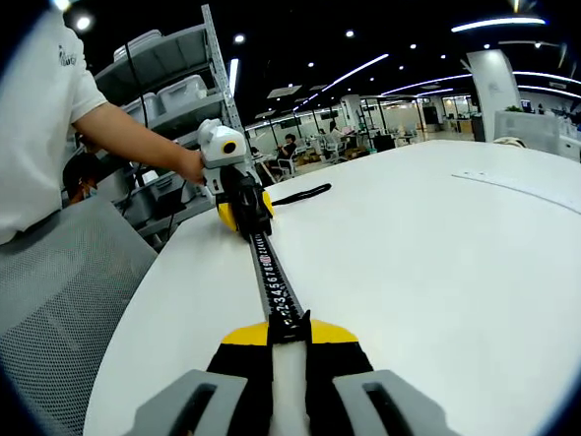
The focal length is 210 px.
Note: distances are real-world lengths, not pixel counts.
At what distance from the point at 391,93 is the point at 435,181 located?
6.604 meters

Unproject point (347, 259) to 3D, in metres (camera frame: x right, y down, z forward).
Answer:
(0.053, 0.038, 0.186)

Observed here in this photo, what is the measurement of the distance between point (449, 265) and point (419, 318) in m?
0.060

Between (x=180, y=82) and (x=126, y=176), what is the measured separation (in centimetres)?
181.5

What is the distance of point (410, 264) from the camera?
0.149 meters

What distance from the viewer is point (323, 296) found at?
0.150 metres

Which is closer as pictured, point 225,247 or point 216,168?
point 225,247

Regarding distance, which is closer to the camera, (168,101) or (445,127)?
(168,101)

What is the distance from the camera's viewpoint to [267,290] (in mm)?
151

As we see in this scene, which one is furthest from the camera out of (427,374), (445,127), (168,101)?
(445,127)

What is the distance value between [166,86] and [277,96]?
4.544 meters

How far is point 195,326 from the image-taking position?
0.149 metres

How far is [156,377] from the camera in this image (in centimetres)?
9.6

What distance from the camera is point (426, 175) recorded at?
0.339 m

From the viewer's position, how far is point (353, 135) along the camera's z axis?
4805 mm

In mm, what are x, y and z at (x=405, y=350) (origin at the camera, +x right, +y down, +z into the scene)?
(63, 72, 84)

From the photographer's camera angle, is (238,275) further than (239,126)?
No

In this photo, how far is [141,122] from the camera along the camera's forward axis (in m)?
0.913

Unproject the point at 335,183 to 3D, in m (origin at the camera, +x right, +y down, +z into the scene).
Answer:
(0.101, -0.078, 0.457)

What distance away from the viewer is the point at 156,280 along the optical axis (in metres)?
0.256

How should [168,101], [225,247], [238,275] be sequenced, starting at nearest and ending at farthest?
[238,275]
[225,247]
[168,101]

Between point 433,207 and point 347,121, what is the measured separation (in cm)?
594.7

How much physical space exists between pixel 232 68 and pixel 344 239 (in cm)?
366.9
